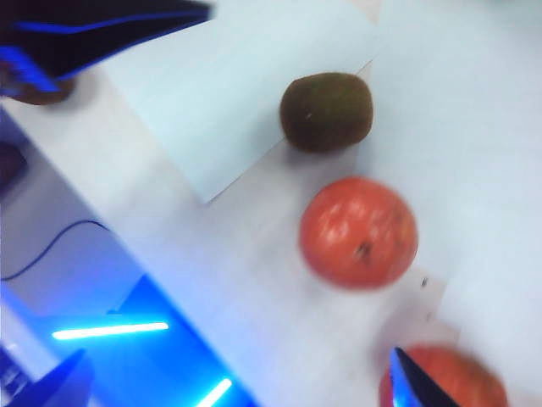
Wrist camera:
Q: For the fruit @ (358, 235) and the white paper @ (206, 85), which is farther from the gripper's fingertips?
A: The white paper
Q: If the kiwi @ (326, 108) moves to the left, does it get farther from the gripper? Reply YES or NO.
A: NO
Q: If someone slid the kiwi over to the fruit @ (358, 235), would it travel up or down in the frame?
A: Down
